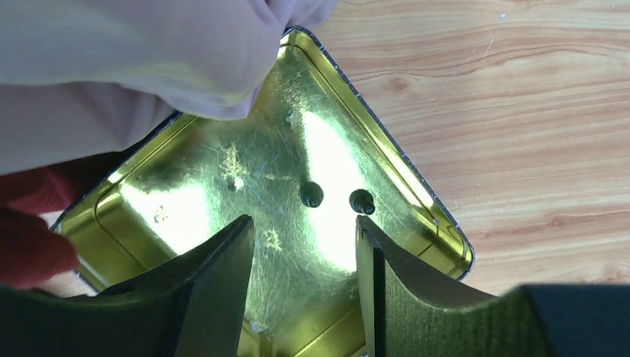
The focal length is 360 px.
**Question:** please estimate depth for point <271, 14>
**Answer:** about 15.1 cm

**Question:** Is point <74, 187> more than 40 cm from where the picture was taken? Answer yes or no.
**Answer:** no

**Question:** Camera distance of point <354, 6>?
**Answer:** about 22.8 cm

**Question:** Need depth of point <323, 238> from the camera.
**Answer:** about 24.9 cm

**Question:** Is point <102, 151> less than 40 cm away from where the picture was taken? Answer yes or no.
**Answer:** yes

